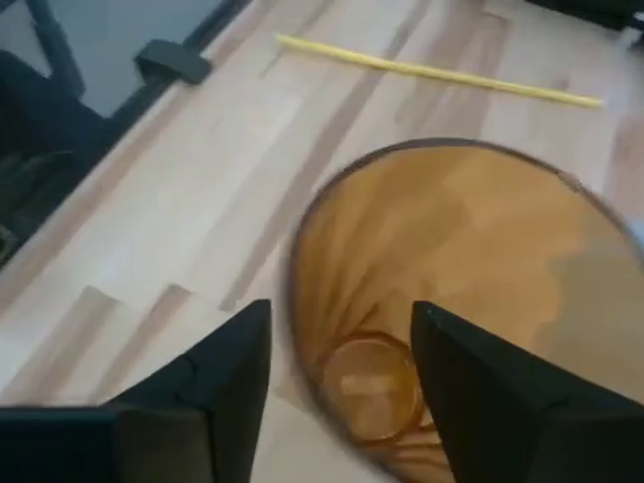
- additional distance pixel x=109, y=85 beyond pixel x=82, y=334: 10.4 centimeters
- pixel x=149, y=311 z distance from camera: 24.9 centimeters
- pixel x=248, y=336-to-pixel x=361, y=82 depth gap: 25.2 centimeters
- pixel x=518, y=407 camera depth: 6.4 centimeters
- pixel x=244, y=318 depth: 9.2 centimeters
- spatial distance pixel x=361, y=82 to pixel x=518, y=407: 30.7 centimeters
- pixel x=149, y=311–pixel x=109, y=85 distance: 20.9 centimeters
